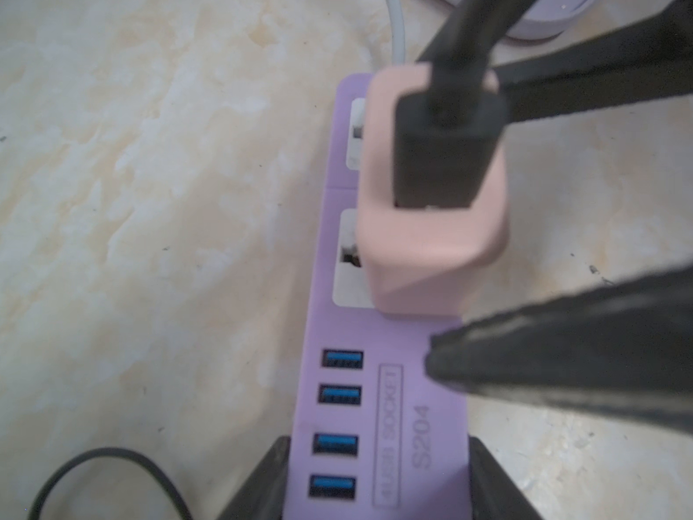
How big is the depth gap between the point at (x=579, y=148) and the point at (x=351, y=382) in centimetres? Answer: 6.1 cm
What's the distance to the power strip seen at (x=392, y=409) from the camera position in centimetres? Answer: 7.3 cm
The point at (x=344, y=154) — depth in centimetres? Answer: 10.4 cm
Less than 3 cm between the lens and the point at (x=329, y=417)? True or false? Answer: false
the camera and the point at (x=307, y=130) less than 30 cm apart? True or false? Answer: true
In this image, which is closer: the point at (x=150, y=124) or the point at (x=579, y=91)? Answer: the point at (x=579, y=91)
